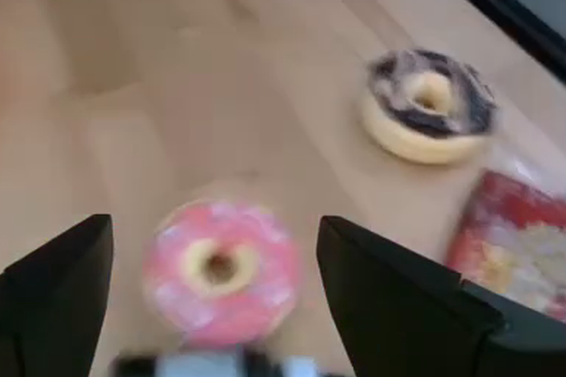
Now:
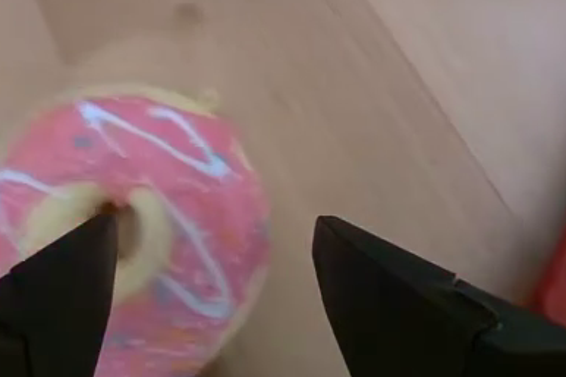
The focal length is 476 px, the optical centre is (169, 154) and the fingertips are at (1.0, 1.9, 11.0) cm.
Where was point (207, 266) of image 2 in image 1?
[274, 283]
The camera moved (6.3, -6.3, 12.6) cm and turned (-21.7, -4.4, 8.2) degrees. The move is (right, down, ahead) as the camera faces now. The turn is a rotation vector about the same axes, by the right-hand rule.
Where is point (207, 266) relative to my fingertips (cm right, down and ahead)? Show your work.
Match in image 1: (274, 283)
Lens distortion: small
Without the rotation = (274, 283) rotated by (21.7, 4.4, -8.2) degrees = (315, 82)
Shift in y = 82 - 266 = -184 px
Pixels from centre = 82 - 154 = -72 px
Depth = (focal length × move down - pixels from centre × move ahead) / shift = (476 × (-6.3) - (-72) × 12.6) / (-184) = (-2998.8 - (-907.2)) / (-184) = -2091.6 / (-184) = 11.4 cm
Right of the camera = (x - centre x) × depth / focal length = (207 - 169) × 11.4 / 476 = 0.9 cm
Down from the camera = (y - centre y) × depth / focal length = (266 - 154) × 11.4 / 476 = 2.7 cm
From the fingertips = (right, down, depth) - fingertips = (0.9, 2.7, 11.4) - (1.0, 1.9, 11.0) = (-0.1, 0.8, 0.4) cm
Between the fingers? yes
